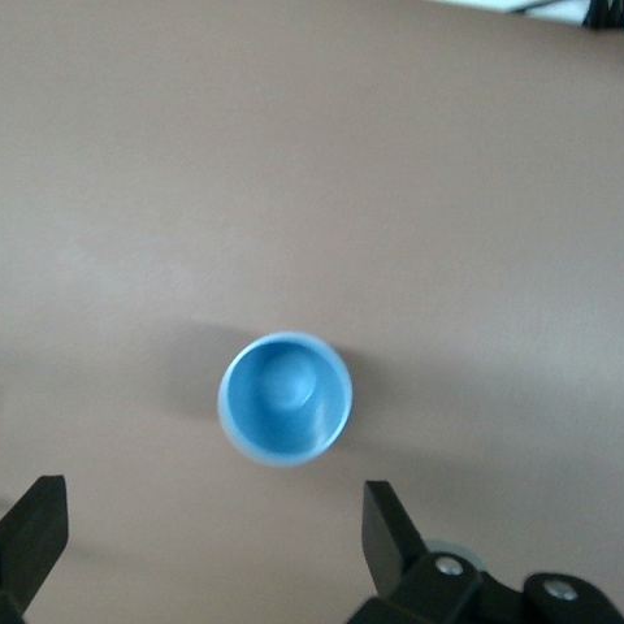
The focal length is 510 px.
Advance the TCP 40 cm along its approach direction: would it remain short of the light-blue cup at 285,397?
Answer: no
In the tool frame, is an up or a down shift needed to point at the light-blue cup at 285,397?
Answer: down
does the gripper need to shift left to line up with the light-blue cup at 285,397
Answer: no
